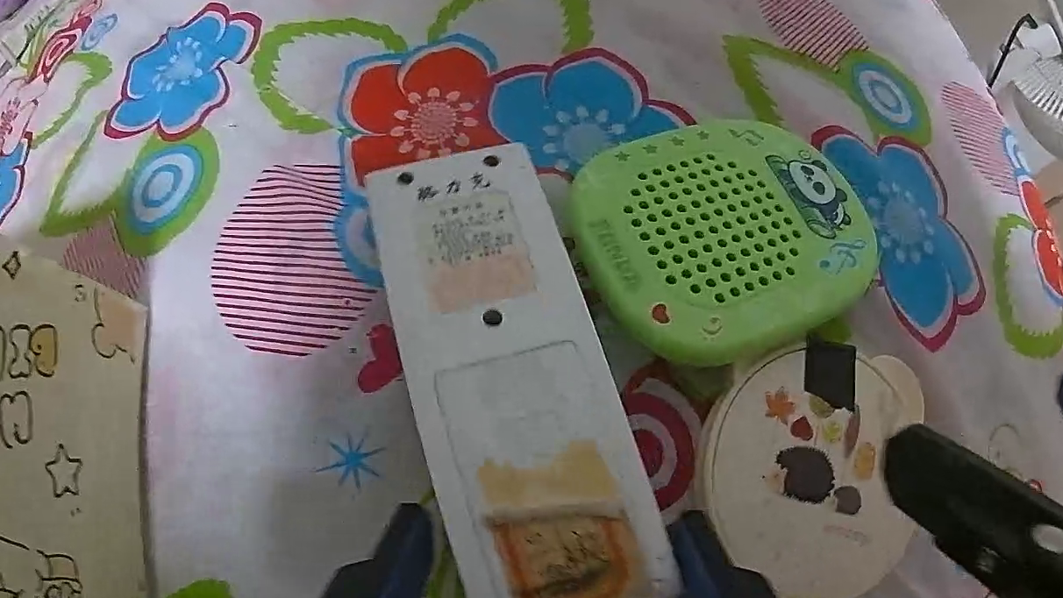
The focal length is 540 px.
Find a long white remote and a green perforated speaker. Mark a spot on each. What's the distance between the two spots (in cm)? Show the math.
Long white remote: pixel (506, 360), depth ~ 11.6 cm
Green perforated speaker: pixel (716, 256), depth ~ 13.6 cm
Offset across the image ~ 6.1 cm
Depth offset = 13.6 - 11.6 = 2.0 cm
Straight-line distance = sqrt(offset across the image**2 + depth offset**2) = sqrt(6.1**2 + 2.0**2) = 6.4 cm
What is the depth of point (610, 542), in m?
0.106
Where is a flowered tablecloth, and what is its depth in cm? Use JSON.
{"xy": [278, 28], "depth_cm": 16.3}
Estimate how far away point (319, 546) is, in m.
0.130
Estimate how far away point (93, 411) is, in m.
0.108
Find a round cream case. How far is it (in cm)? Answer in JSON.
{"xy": [803, 484], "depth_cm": 13.0}
